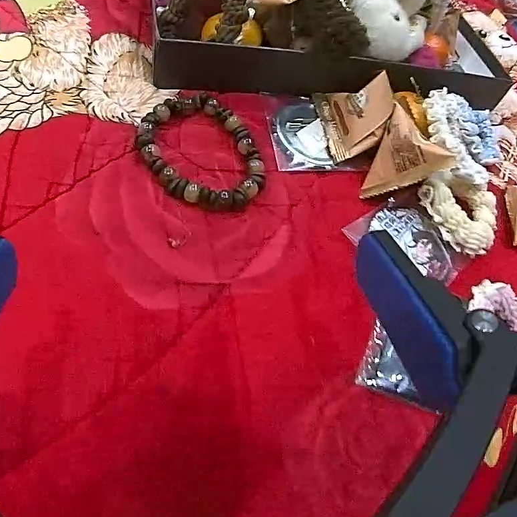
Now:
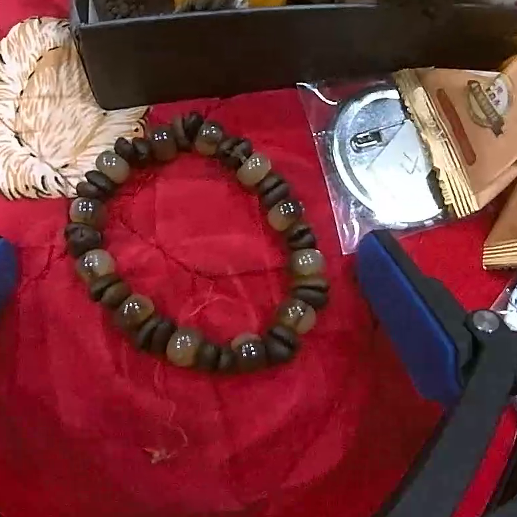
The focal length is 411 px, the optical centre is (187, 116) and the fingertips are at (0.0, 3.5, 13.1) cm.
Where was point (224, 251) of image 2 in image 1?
[214, 158]
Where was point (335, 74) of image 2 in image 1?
[282, 87]
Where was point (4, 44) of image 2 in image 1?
[96, 44]
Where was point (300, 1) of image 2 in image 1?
[268, 45]
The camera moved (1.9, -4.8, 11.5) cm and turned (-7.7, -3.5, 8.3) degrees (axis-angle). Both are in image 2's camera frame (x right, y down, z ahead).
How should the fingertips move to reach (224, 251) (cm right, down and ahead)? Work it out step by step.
In image 1: (214, 158)
Lens distortion: small
Corrected for the turn = (214, 158) rotated by (7.7, 3.5, -8.3) degrees = (241, 97)
Parallax in y = 97 - 251 = -154 px
Pixels from centre = 97 - 116 = -19 px
Depth = (focal length × move down - pixels from centre × move ahead) / parallax = (411 × (-4.8) - (-19) × 11.5) / (-154) = (-1972.8 - (-218.5)) / (-154) = -1754.3 / (-154) = 11.4 cm
Right of the camera ≈ 1.1 cm
Down from the camera ≈ 3.9 cm
Offset = (right, down, depth) - fingertips = (1.1, 3.9, 11.4) - (0.0, 3.5, 13.1) = (1.1, 0.4, -1.7) cm
Is that point where the fingertips would close? yes
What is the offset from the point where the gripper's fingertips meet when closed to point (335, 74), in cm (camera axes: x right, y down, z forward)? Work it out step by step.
In image 1: (282, 87)
Lens distortion: small
Corrected for the turn = (282, 87) rotated by (7.7, 3.5, -8.3) degrees = (302, 14)
Parallax in y = 14 - 74 = -60 px
Pixels from centre = 14 - 116 = -102 px
Depth = (focal length × move down - pixels from centre × move ahead) / parallax = (411 × (-4.8) - (-102) × 11.5) / (-60) = (-1972.8 - (-1173)) / (-60) = -799.8 / (-60) = 13.3 cm
Right of the camera ≈ 5.0 cm
Down from the camera ≈ -1.4 cm
Offset = (right, down, depth) - fingertips = (5.0, -1.4, 13.3) - (0.0, 3.5, 13.1) = (5.0, -4.9, 0.2) cm
Is that point where the fingertips would close? no
